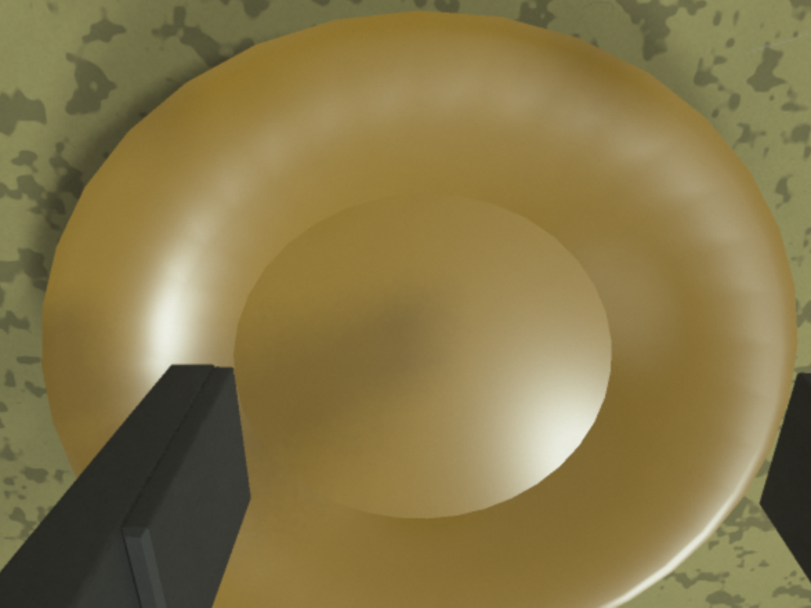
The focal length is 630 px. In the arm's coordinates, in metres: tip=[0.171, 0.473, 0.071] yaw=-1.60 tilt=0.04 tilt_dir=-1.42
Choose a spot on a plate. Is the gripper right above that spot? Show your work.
Plate: at (438, 311)
Spot straight below the gripper: (467, 263)
Error right in the image ≈ -0.006 m
Error up in the image ≈ -0.010 m
Image right, in the arm's axes = (cos(yaw), sin(yaw)) = (cos(-1.60), sin(-1.60)) = (-0.029, -1.000)
Image up, in the arm's axes = (-sin(yaw), cos(yaw)) = (1.000, -0.029)
Move = error right · image right + error up · image up = -0.006 · (-0.029, -1.000) + (-0.010) · (1.000, -0.029) = (-0.010, 0.006) m
New position = tip + move = (0.171, 0.473) + (-0.010, 0.006) = (0.161, 0.479) m
Length of the move = √((-0.010)² + 0.006²) = 0.012 m
Lined up (within 0.02 m)? 0.012 < 0.02, so yes
